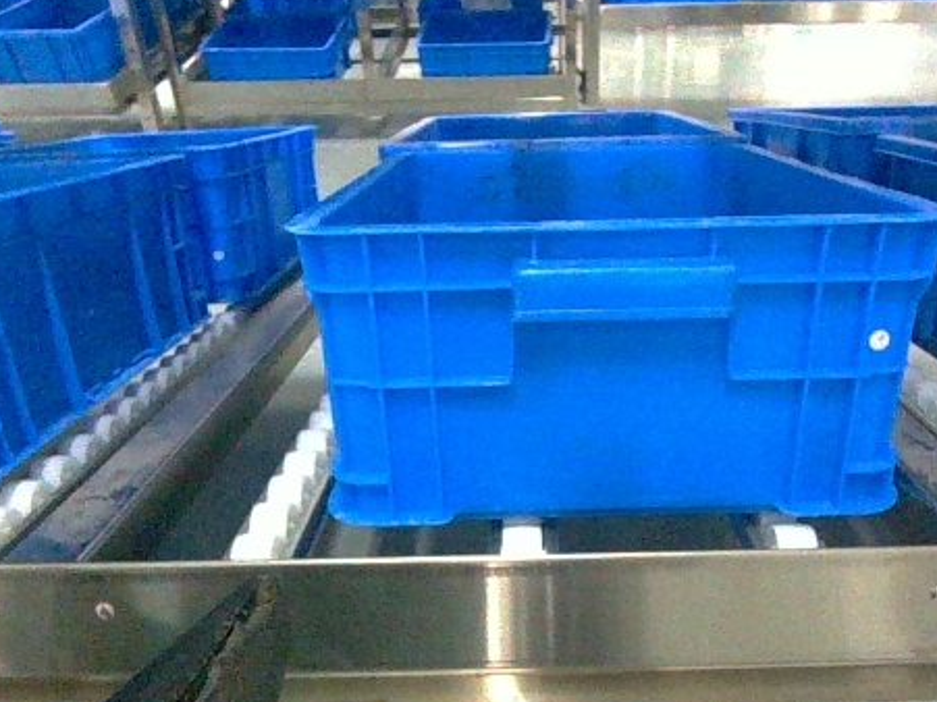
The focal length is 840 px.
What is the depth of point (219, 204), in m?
0.85
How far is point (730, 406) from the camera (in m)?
0.43
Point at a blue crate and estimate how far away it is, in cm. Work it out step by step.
Location: (618, 325)
Opposite edges: (325, 336), (911, 321)
Apparent span = sqrt((911 - 325)^2 + (336 - 321)^2) = 586 px
Physical span ≈ 28.9 cm
Depth = focal length * physical span / apparent span = 840 * 28.9 / 586 = 41.4 cm
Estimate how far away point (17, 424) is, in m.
0.54
